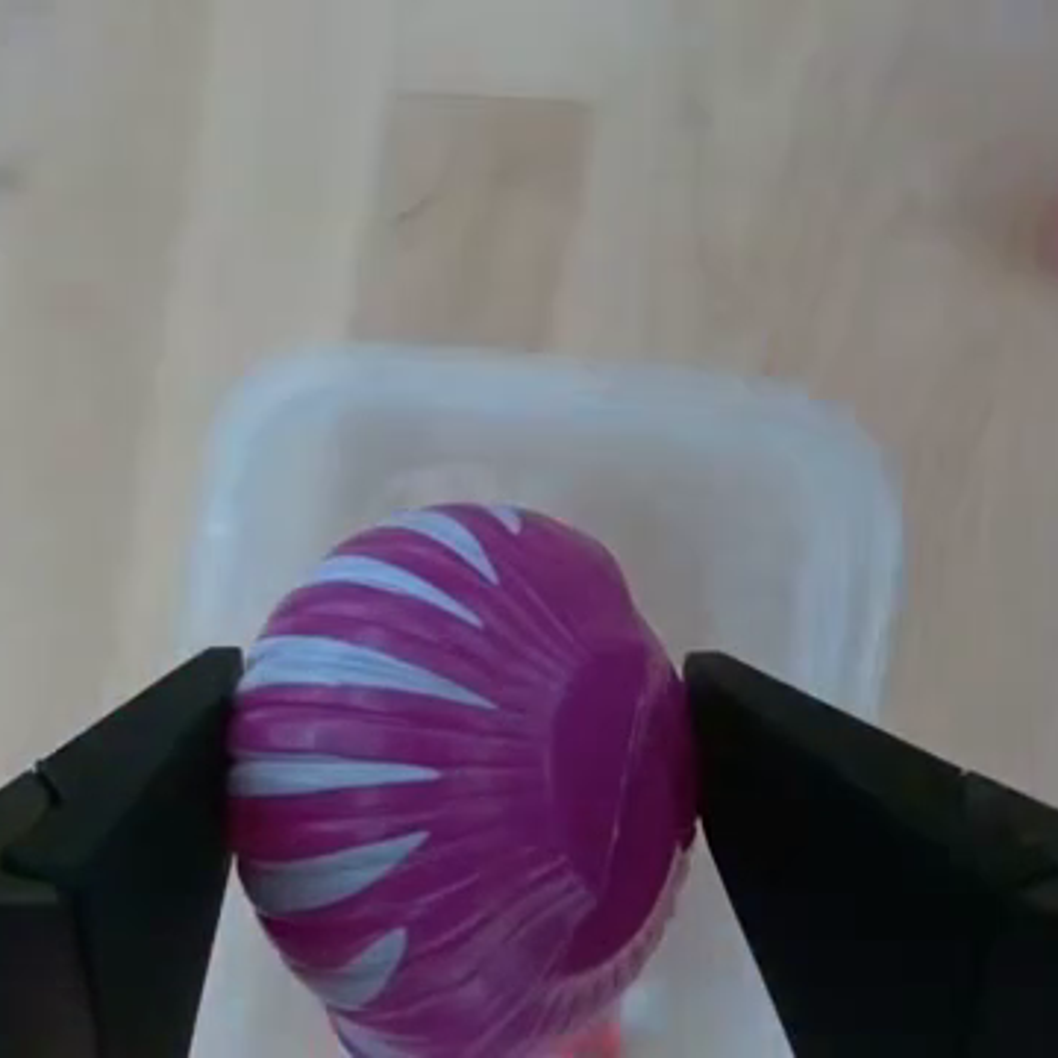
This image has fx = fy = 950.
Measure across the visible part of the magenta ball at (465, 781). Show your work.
Real span ≈ 4.6 cm
Edges: (230, 781), (695, 781)
Apparent span = 695 - 230 = 465 px
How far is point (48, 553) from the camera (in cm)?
24.5
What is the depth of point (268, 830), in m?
0.09
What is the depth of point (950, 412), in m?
0.20
